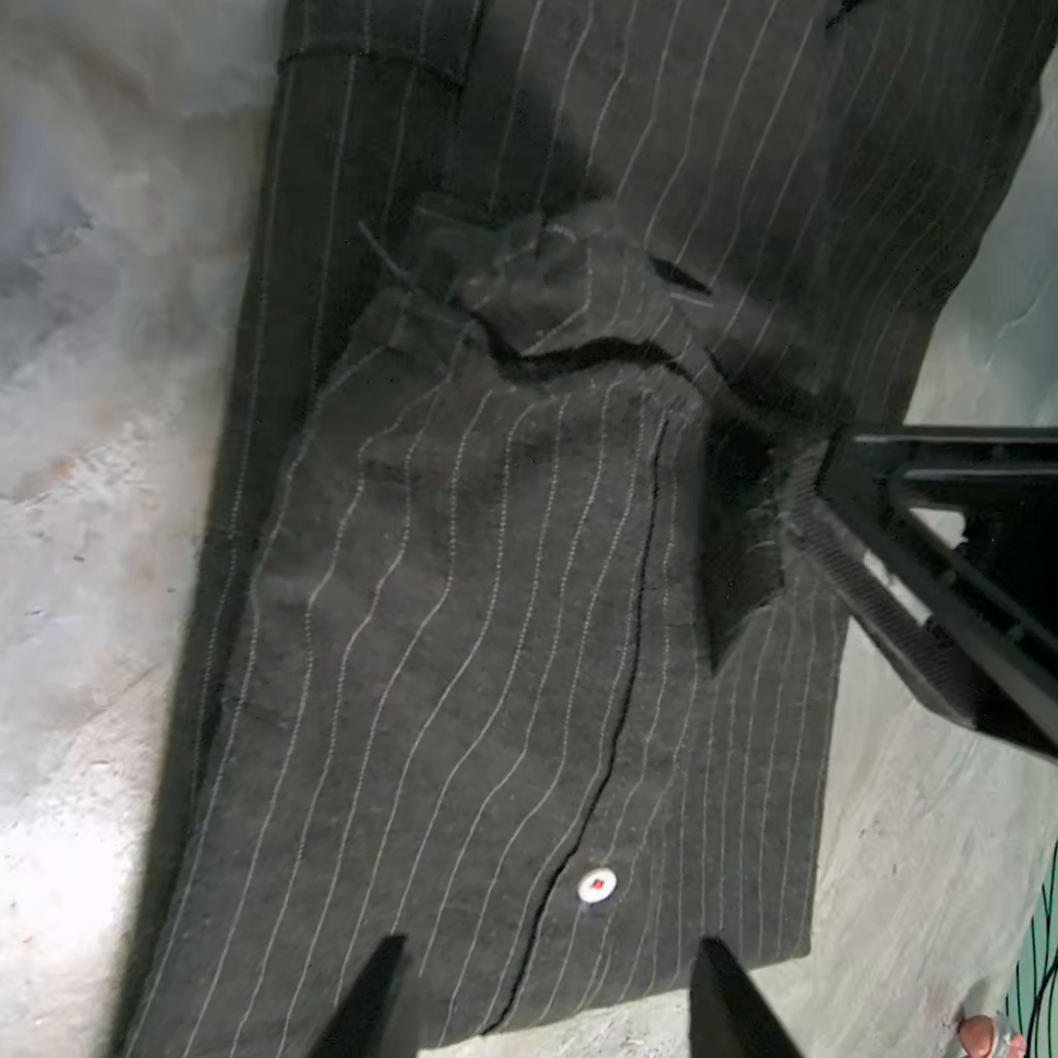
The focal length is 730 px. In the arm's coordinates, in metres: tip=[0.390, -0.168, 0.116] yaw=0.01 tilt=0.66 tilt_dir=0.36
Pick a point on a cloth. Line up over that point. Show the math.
Cloth: pixel (505, 684)
Spot straight below the gripper: (300, 694)
Error right in the image ≈ 0.051 m
Error up in the image ≈ -0.010 m
Image right, in the arm's axes = (cos(yaw), sin(yaw)) = (cos(0.01), sin(0.01)) = (1.000, 0.010)
Image up, in the arm's axes = (-sin(yaw), cos(yaw)) = (-0.010, 1.000)
Move = error right × image right + error up × image up = 0.051 × (1.000, 0.010) + (-0.010) × (-0.010, 1.000) = (0.051, -0.009) m
Goal = tip + move = (0.390, -0.168) + (0.051, -0.009) = (0.441, -0.177) m
Length of the move = √(0.051² + (-0.009)²) = 0.052 m
Lined up before the move (within 0.02 m)? 0.052 ≥ 0.02, so no
